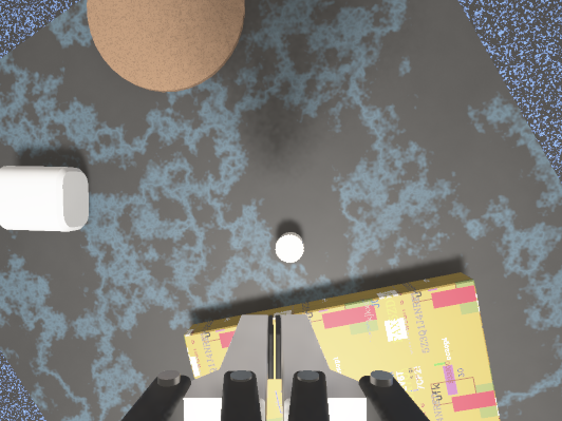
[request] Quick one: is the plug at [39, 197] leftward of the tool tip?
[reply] yep
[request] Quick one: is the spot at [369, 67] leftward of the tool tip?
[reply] nope
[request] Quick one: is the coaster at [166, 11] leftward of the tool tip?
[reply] yep
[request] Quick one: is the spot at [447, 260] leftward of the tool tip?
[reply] nope
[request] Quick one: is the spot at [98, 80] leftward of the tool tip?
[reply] yep
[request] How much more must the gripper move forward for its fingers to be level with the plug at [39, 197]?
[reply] That'd be 10.9cm.
